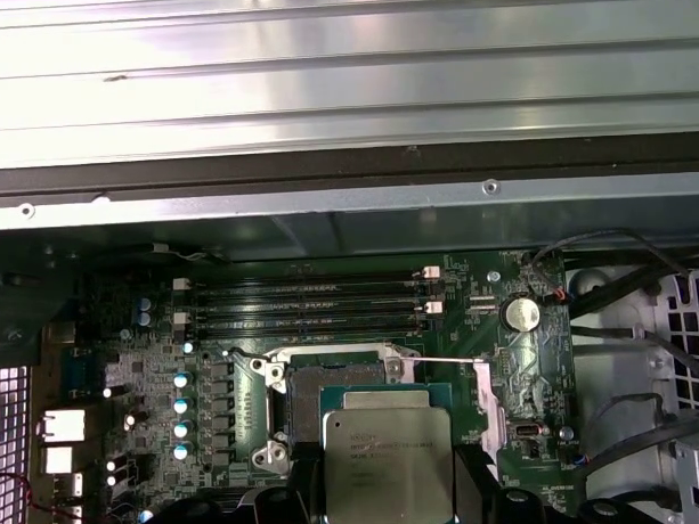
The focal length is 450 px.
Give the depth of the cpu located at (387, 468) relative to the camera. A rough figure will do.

14 centimetres

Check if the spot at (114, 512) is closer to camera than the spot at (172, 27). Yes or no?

yes

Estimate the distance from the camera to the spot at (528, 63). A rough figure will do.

31 centimetres

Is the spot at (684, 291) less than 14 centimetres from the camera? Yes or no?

no

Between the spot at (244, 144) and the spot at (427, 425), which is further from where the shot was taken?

the spot at (244, 144)

